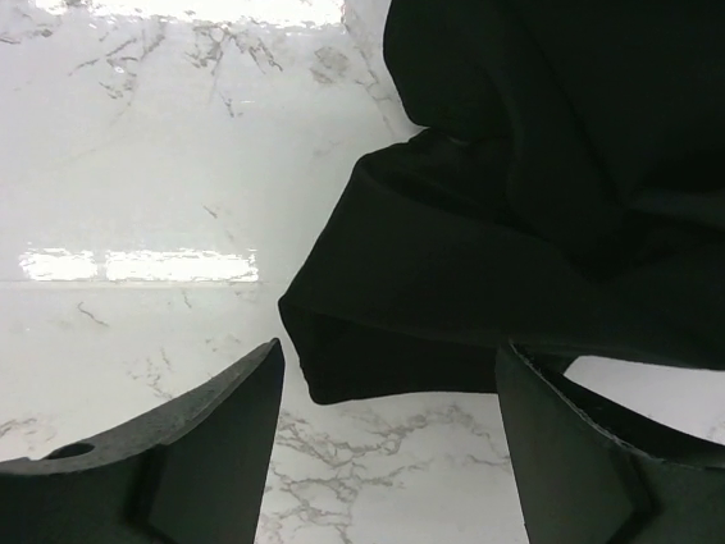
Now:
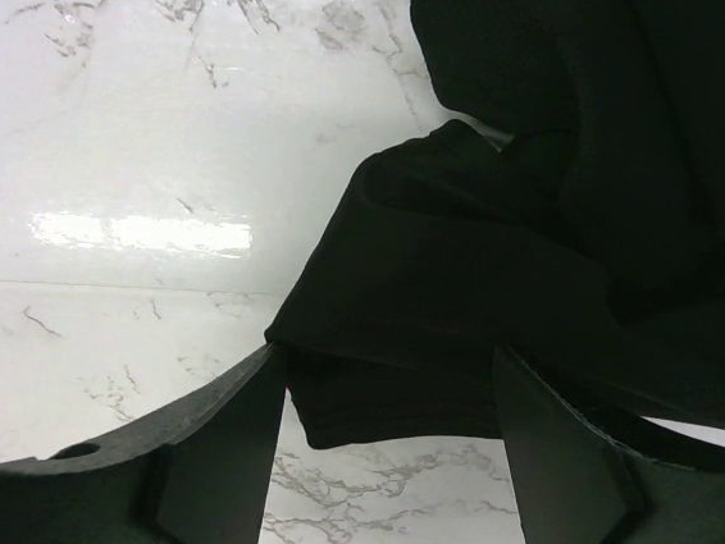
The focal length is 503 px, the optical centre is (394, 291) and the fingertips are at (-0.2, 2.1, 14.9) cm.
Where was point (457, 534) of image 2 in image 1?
[448, 487]
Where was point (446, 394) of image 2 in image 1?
[429, 354]
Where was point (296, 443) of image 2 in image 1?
[305, 408]
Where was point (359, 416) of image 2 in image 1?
[358, 378]
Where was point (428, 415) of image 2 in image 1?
[415, 374]
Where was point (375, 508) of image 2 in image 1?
[377, 466]
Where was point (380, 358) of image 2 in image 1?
[373, 322]
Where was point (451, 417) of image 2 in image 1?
[434, 375]
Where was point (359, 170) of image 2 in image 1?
[358, 165]
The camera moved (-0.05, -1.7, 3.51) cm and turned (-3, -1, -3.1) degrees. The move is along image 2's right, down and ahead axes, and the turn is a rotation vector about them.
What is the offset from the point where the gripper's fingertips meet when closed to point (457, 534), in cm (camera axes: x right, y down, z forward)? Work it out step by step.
In image 1: (448, 487)
Lens distortion: small
Without the rotation = (448, 487) rotated by (3, 1, 3.1) degrees = (446, 460)
Disparity in y = 460 - 534 = -74 px
Pixels from centre = 460 - 291 = 169 px
Depth = (focal length * move down - pixels from centre * move ahead) / disparity = (503 * (-1.7) - 169 * 3.51) / (-74) = (-855.1 - 593.19) / (-74) = -1448.29 / (-74) = 19.6 cm
Right of the camera = (x - centre x) * depth / focal length = (457 - 394) * 19.6 / 503 = 2.5 cm
Down from the camera = (y - centre y) * depth / focal length = (534 - 291) * 19.6 / 503 = 9.5 cm
Offset = (right, down, depth) - fingertips = (2.5, 9.5, 19.6) - (-0.2, 2.1, 14.9) = (2.7, 7.4, 4.7) cm
Between the fingers? no
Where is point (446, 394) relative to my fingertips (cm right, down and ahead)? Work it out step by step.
In image 1: (429, 354)
Lens distortion: small
Without the rotation = (429, 354) rotated by (3, 1, 3.1) degrees = (435, 330)
Disparity in y = 330 - 394 = -64 px
Pixels from centre = 330 - 291 = 39 px
Depth = (focal length * move down - pixels from centre * move ahead) / disparity = (503 * (-1.7) - 39 * 3.51) / (-64) = (-855.1 - 136.89) / (-64) = -991.99 / (-64) = 15.5 cm
Right of the camera = (x - centre x) * depth / focal length = (446 - 394) * 15.5 / 503 = 1.6 cm
Down from the camera = (y - centre y) * depth / focal length = (394 - 291) * 15.5 / 503 = 3.2 cm
Offset = (right, down, depth) - fingertips = (1.6, 3.2, 15.5) - (-0.2, 2.1, 14.9) = (1.8, 1.1, 0.6) cm
Between the fingers? maybe
